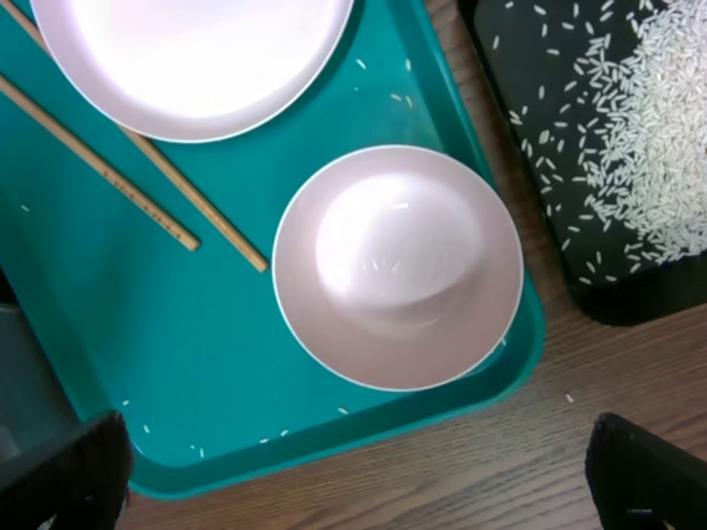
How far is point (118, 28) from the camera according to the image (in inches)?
10.93

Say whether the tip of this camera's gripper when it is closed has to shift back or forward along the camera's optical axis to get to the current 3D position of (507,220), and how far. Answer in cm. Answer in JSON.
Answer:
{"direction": "forward", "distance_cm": 12.4}

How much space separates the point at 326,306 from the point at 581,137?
0.535 ft

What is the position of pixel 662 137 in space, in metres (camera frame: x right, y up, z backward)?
(0.155, 0.064, -0.237)

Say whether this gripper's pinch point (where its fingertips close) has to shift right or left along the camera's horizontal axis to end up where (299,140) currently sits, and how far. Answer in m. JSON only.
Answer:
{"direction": "left", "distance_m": 0.031}

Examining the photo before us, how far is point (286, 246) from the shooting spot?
246 mm

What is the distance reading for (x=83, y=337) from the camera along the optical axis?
328 mm

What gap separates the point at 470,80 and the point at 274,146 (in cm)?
11.4

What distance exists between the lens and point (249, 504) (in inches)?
13.20

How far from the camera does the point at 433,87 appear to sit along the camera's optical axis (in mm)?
251

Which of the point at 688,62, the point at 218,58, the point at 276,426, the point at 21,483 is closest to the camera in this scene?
the point at 21,483

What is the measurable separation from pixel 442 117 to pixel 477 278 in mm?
89

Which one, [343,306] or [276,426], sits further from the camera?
[276,426]

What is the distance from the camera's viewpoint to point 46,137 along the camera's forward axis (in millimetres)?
303

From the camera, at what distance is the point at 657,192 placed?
244 millimetres

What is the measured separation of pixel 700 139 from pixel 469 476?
229mm

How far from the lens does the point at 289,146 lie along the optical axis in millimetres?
275

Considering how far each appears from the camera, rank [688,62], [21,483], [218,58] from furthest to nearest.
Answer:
[218,58] → [688,62] → [21,483]

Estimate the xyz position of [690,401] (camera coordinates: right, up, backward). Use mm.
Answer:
(188, -76, -264)

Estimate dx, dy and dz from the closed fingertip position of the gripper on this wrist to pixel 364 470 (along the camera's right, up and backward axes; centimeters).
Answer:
(0.7, -10.0, -21.7)

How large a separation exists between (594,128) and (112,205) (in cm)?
28.6

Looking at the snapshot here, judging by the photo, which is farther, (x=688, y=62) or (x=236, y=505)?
(x=236, y=505)

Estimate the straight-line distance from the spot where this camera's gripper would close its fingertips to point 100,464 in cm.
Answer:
4.7

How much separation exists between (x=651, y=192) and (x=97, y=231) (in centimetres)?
32.7

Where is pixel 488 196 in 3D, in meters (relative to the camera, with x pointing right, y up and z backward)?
(0.064, 0.032, -0.225)

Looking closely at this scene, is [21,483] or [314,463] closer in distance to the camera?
[21,483]

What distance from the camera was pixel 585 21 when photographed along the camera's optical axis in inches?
9.29
